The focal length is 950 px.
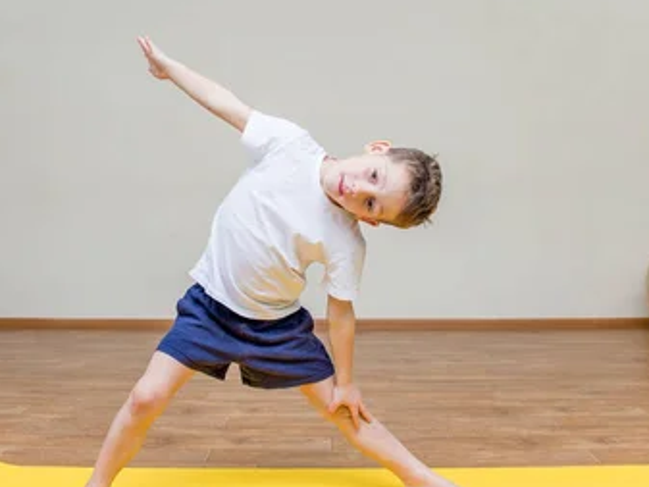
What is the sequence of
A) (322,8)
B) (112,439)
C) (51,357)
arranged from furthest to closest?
(322,8), (51,357), (112,439)

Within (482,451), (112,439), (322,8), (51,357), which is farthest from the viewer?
(322,8)

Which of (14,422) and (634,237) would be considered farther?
(634,237)

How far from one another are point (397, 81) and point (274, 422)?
2776mm

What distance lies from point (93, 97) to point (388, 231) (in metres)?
1.83

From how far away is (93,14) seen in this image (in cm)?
529

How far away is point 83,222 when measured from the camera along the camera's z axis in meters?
5.32

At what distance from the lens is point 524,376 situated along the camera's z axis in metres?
3.86

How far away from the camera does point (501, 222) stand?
5.31 meters

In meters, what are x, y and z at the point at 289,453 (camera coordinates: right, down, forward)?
(-0.10, 0.59, 2.65)

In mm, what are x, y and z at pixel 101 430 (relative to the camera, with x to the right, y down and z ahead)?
(-691, 578, 2898)

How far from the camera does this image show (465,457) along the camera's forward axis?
2.60 m

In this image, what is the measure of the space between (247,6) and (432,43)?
41.3 inches

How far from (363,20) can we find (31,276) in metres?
2.36

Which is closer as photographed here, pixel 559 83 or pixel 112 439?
pixel 112 439

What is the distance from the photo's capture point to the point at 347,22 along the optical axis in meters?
5.28

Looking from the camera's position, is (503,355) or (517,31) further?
(517,31)

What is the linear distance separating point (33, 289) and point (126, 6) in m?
1.69

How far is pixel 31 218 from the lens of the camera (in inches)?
210

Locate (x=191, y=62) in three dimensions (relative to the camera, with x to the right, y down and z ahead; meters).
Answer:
(-0.75, -1.01, 5.28)

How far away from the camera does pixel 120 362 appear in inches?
163

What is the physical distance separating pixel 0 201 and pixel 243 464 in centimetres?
335

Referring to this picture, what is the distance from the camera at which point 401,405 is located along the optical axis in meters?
3.27
